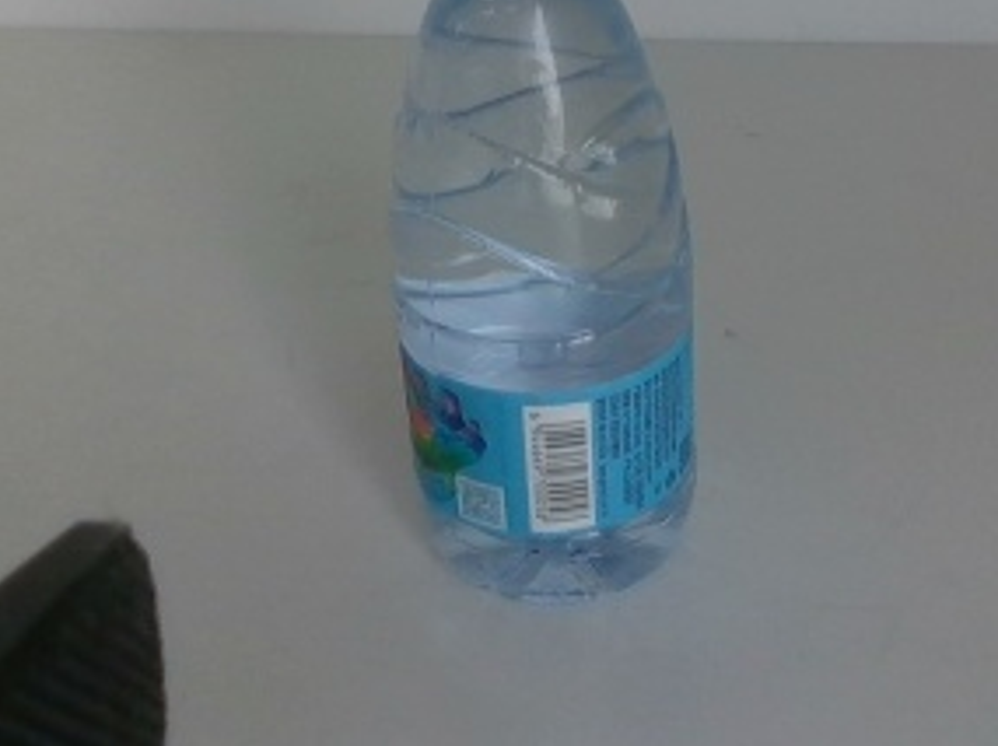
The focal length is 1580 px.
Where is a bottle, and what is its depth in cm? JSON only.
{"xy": [537, 169], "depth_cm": 31.4}
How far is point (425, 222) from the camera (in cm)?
32.4
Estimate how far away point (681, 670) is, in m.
0.337
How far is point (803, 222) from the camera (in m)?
0.518
